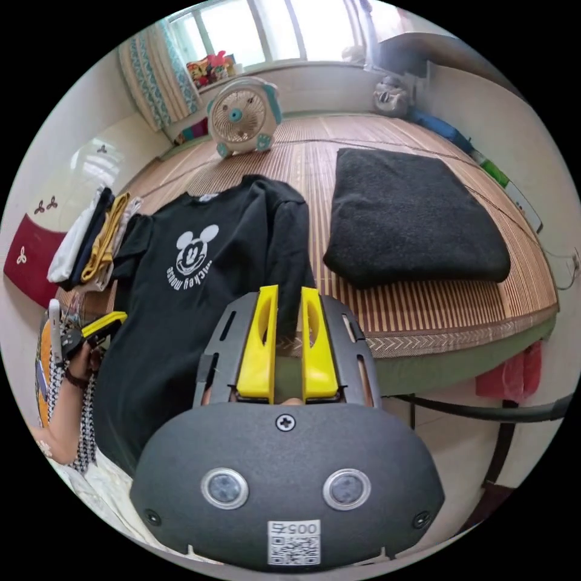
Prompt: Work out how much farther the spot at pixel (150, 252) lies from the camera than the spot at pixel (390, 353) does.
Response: 0.182 m.

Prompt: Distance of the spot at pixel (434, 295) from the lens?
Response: 0.231 m.

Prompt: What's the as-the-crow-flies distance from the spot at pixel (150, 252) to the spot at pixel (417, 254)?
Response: 0.648 m.

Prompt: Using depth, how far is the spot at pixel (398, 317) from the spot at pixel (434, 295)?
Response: 0.088 m.

